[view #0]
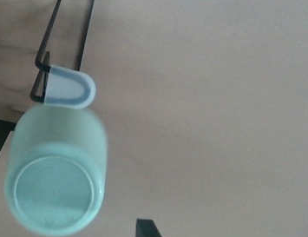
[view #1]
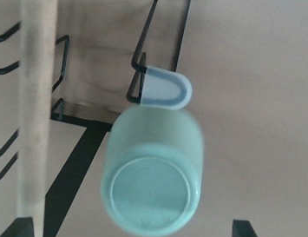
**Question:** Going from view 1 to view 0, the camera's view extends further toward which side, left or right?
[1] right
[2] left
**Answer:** 1

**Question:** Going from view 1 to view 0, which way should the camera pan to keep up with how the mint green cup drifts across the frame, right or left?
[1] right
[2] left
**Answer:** 2

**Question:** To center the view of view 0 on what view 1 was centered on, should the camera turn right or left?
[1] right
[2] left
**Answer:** 2

